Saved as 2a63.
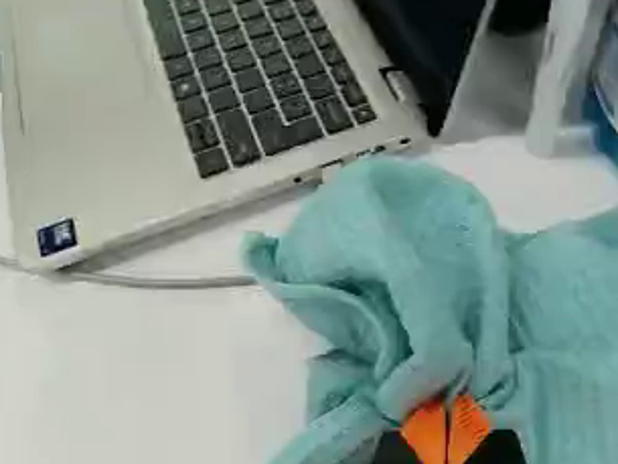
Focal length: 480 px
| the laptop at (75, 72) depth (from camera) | 14.4 in |
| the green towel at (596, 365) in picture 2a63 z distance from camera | 6.6 in |
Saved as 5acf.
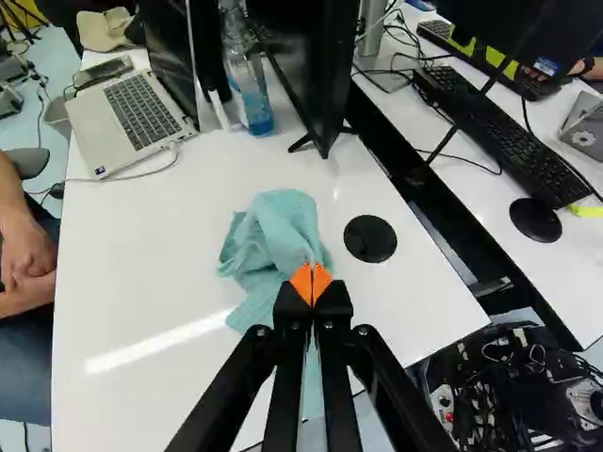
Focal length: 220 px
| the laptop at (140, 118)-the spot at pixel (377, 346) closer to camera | The spot at pixel (377, 346) |
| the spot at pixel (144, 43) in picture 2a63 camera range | 14.5 in |
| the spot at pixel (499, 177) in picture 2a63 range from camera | 10.6 in |
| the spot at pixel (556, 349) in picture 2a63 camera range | 6.8 in |
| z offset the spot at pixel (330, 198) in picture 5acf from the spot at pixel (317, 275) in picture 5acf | 10.0 in |
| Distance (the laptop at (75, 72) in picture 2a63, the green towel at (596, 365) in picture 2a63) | 13.7 in |
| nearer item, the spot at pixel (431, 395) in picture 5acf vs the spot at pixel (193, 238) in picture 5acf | The spot at pixel (193, 238) in picture 5acf |
